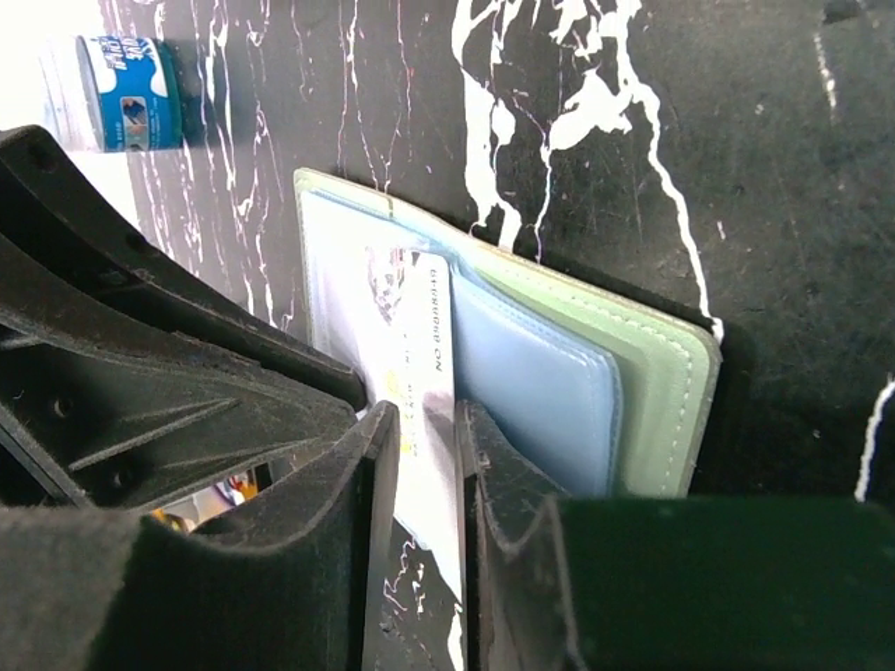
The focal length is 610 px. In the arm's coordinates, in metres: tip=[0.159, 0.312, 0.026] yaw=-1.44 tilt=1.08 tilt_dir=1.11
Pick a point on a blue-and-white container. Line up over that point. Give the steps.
Blue-and-white container: at (111, 111)
Where the gripper would land: (450, 405)
Error right in the image: about -0.290 m
Error up in the image: about 0.073 m
Image right, in the arm's axes = (cos(yaw), sin(yaw)) = (cos(-1.44), sin(-1.44)) = (0.130, -0.991)
Image up, in the arm's axes = (-sin(yaw), cos(yaw)) = (0.991, 0.130)
Move = error right * image right + error up * image up = -0.290 * (0.130, -0.991) + 0.073 * (0.991, 0.130) = (0.035, 0.297) m
Goal = tip + move = (0.159, 0.312) + (0.035, 0.297) = (0.194, 0.609) m
Length of the move = sqrt(0.035^2 + 0.297^2) = 0.299 m
Lined up before moving (within 0.02 m)? 0.299 >= 0.02, so no
